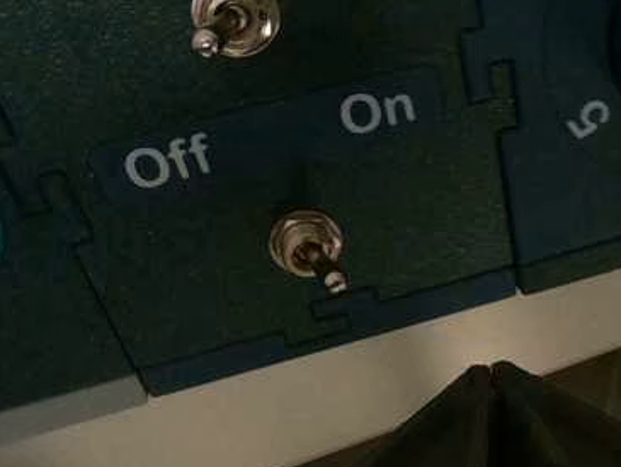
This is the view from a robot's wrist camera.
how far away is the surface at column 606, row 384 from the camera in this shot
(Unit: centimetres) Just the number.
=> 47.7
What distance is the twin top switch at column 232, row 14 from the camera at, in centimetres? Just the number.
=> 15.4
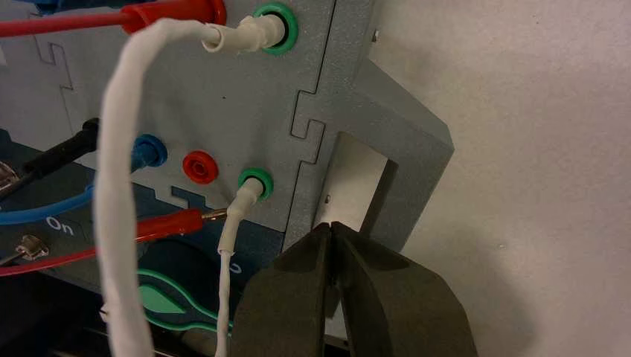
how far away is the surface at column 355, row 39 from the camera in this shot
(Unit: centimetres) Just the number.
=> 9.1
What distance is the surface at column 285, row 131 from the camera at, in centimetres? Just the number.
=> 11.1
